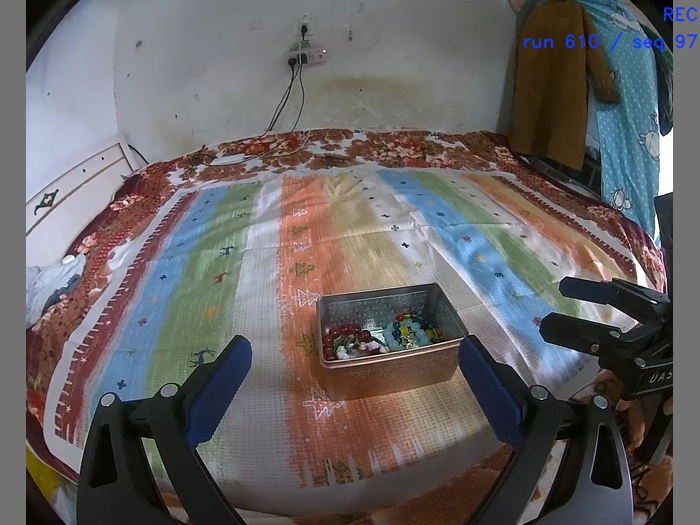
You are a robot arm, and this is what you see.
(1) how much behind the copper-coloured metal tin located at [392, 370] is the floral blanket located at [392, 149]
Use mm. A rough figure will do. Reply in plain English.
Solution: The extra depth of the floral blanket located at [392, 149] over the copper-coloured metal tin located at [392, 370] is 772 millimeters.
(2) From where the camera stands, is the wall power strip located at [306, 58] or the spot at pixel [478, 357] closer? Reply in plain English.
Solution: Out of the wall power strip located at [306, 58] and the spot at pixel [478, 357], closest to the camera is the spot at pixel [478, 357].
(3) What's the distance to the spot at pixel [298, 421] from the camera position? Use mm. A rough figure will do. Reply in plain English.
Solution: The camera sees the spot at pixel [298, 421] at a depth of 206 millimeters.
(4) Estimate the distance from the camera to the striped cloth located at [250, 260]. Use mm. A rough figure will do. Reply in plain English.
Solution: The distance between the camera and the striped cloth located at [250, 260] comes out to 426 millimeters.
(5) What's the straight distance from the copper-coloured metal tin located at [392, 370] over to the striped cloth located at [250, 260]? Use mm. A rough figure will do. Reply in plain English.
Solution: Going straight from the copper-coloured metal tin located at [392, 370] to the striped cloth located at [250, 260] covers 317 millimeters.
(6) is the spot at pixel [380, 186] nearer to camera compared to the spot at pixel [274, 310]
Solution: no
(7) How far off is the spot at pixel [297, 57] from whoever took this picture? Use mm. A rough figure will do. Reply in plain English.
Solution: The spot at pixel [297, 57] appears at a camera distance of 799 millimeters.
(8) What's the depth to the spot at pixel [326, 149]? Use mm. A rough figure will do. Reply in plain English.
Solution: The spot at pixel [326, 149] appears at a camera distance of 960 millimeters.
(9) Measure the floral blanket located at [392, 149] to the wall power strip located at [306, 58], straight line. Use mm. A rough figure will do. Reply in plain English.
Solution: The real-world distance between the floral blanket located at [392, 149] and the wall power strip located at [306, 58] is approximately 549 millimeters.
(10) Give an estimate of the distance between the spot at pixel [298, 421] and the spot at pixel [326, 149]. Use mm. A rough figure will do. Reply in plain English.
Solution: The distance from the spot at pixel [298, 421] to the spot at pixel [326, 149] is 968 millimeters.
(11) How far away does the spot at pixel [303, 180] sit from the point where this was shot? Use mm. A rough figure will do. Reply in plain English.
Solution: The distance from the camera to the spot at pixel [303, 180] is 742 millimeters.
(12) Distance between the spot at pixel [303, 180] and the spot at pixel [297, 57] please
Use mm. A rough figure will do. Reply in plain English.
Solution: The vector from the spot at pixel [303, 180] to the spot at pixel [297, 57] has a length of 617 millimeters.
